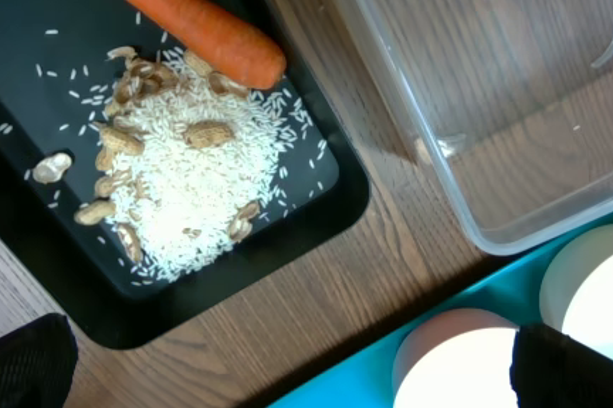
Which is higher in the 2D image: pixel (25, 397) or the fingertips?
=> The fingertips
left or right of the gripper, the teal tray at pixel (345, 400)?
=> Right
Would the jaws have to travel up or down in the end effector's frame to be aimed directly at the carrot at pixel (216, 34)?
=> Up
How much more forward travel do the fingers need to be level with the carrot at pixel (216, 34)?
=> About 17.3 centimetres
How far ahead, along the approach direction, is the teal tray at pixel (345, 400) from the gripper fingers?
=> About 16.5 centimetres
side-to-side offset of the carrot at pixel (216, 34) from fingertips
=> 4.0 centimetres to the left
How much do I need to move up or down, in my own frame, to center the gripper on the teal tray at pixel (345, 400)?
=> 22.9 centimetres down
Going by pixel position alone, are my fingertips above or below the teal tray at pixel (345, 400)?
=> Above
